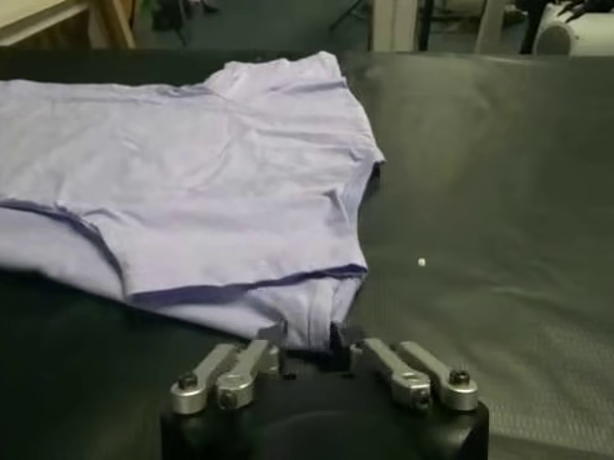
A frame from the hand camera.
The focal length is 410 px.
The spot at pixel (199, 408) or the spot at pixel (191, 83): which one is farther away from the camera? the spot at pixel (191, 83)
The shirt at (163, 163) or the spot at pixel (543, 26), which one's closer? the shirt at (163, 163)
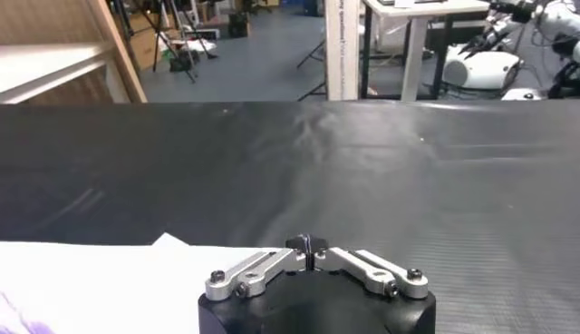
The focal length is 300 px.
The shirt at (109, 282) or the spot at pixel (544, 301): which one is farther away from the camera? the shirt at (109, 282)
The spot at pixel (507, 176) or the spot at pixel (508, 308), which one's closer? the spot at pixel (508, 308)
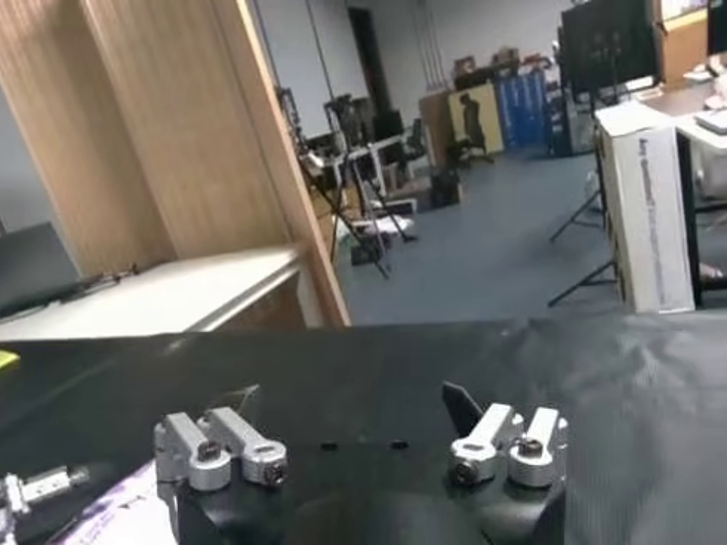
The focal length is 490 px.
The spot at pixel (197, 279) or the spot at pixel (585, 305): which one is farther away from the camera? the spot at pixel (585, 305)
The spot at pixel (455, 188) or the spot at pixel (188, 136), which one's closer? the spot at pixel (188, 136)
